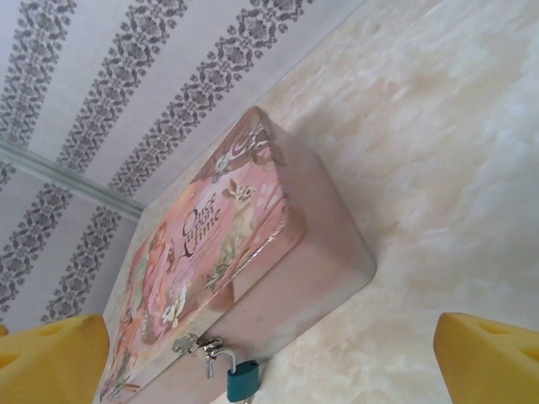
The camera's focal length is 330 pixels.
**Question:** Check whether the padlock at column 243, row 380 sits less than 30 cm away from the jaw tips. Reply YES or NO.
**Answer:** YES

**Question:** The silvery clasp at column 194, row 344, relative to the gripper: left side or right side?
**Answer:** left

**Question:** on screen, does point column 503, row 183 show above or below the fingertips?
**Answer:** above

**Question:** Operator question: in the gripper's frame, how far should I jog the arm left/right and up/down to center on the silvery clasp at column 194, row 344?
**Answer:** 5.1 cm to the left and 10.9 cm down

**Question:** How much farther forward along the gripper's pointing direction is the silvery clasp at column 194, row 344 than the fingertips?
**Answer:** 9.2 cm

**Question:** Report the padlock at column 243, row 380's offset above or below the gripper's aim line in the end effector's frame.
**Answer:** 15.0 cm down

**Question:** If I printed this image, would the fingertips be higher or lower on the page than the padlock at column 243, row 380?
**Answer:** higher

